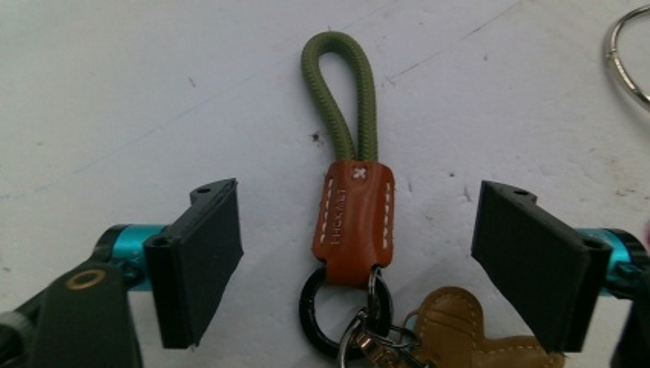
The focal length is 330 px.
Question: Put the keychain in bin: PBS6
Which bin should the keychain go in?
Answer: Bin PBS6

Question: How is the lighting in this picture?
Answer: Dim but even

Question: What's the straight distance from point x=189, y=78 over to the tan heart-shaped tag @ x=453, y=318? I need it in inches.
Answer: 5.2

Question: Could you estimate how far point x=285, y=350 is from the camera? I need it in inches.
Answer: 3.9

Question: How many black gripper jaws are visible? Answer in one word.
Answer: Two

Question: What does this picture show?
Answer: A keychain with a green cord loop and brown leather lies on a scuffed white surface between two black gripper jaws.

